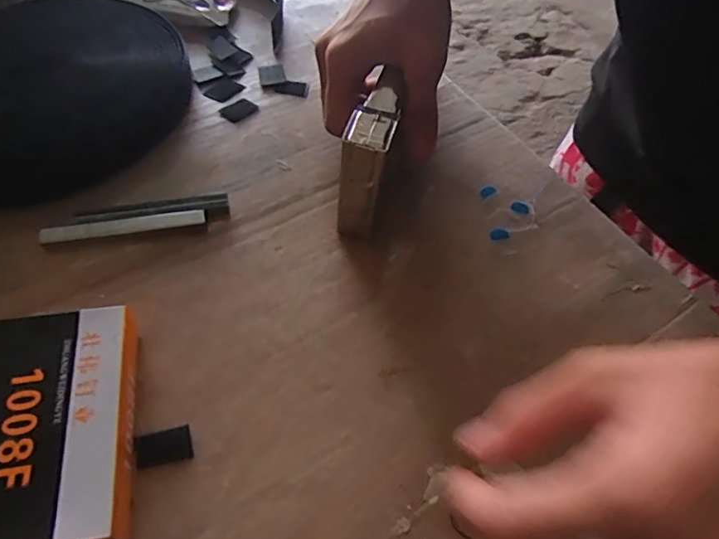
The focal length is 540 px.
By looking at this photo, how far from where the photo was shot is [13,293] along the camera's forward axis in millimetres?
296

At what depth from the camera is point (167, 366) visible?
0.916 feet

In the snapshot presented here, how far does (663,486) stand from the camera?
130mm

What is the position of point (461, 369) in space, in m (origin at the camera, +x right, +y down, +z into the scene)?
(0.054, 0.053, 0.282)

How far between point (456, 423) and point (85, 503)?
0.16 metres

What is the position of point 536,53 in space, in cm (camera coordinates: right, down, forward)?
(62.9, -76.3, 186.0)

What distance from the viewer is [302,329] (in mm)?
298

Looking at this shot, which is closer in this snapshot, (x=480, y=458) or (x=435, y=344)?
(x=480, y=458)

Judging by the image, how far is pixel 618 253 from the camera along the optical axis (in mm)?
330

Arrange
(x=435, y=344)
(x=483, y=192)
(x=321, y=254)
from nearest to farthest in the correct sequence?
(x=435, y=344), (x=321, y=254), (x=483, y=192)

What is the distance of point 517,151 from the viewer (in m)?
0.38

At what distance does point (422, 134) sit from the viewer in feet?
1.04

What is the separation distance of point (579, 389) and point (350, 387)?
13.1 cm

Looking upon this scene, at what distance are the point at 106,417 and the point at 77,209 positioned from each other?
0.15 metres

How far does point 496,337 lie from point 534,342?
0.02 metres

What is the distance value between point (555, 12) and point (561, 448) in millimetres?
2219

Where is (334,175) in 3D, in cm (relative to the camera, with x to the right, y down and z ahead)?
(-1.6, -6.4, 36.3)

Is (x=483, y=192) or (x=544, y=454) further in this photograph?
(x=483, y=192)

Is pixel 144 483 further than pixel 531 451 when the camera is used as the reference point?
Yes

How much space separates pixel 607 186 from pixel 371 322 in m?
0.30

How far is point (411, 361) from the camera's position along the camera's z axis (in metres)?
0.29

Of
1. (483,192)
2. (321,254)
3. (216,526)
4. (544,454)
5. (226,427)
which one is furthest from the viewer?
(483,192)

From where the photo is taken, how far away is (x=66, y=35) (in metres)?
0.39
